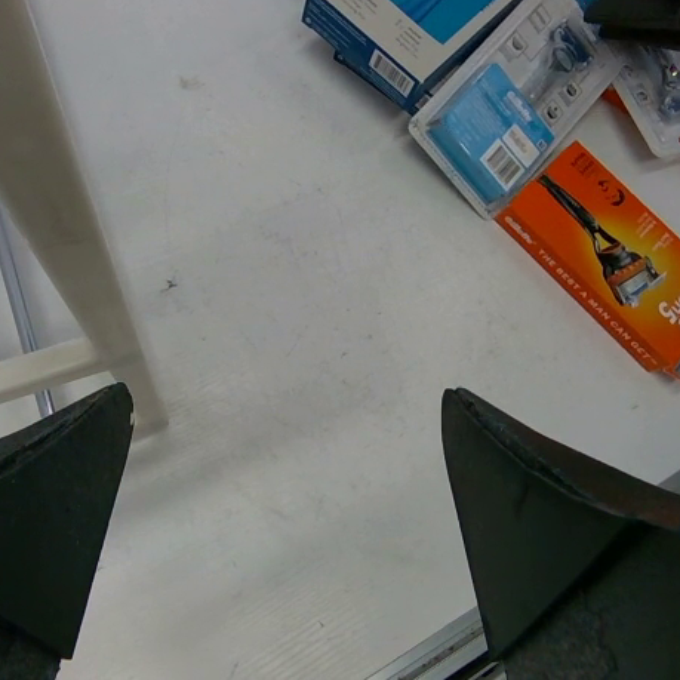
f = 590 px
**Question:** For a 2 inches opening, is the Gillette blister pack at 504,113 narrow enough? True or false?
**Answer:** False

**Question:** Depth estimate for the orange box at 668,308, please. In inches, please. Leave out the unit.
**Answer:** 17.8

